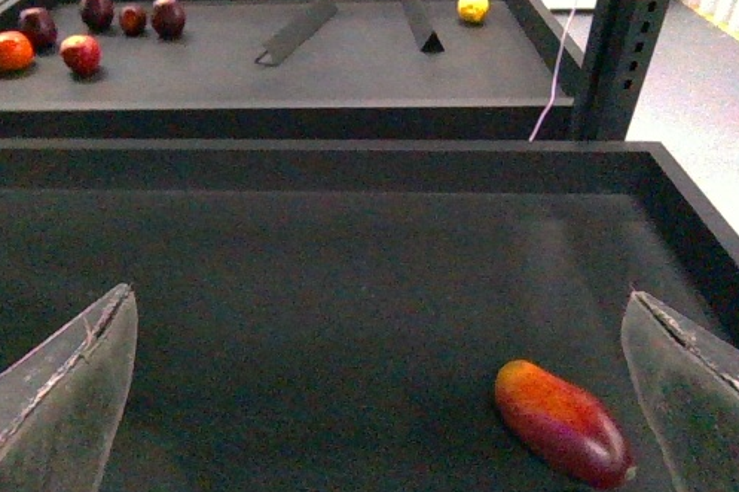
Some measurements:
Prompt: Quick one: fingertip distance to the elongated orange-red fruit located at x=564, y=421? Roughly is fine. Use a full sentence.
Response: Right now, the elongated orange-red fruit located at x=564, y=421 is 447 millimetres from the gripper tips.

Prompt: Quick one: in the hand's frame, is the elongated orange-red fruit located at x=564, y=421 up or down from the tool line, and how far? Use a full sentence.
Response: The up/down move of the end effector in its own frame that lines it up with the elongated orange-red fruit located at x=564, y=421 is 336 millimetres down.

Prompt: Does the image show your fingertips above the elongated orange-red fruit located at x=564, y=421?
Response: Yes.

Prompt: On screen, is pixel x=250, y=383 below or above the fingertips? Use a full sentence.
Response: In the picture, pixel x=250, y=383 is below the fingertips.

